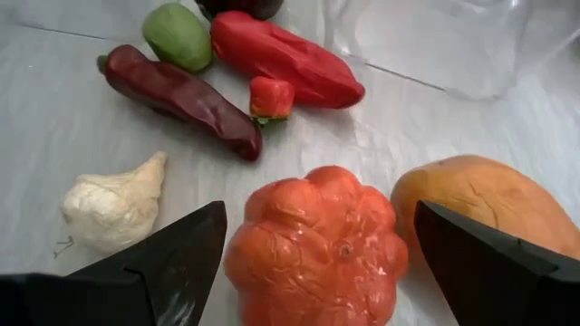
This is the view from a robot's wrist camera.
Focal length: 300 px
Moving the center of a region of interest from the red pepper located at (x=258, y=48) over to the dark maroon pepper located at (x=151, y=81), is the horizontal move to the right or left? Answer: Left
If the picture stays fixed, which way must the frame move to put the green fruit located at (x=176, y=35) in the centre, left or right? Answer: Left
To make the red pepper located at (x=258, y=48) bump the dark maroon pepper located at (x=151, y=81) by a sideways shove, should the shove go leftward or rightward, as the camera sees it? Answer: Leftward
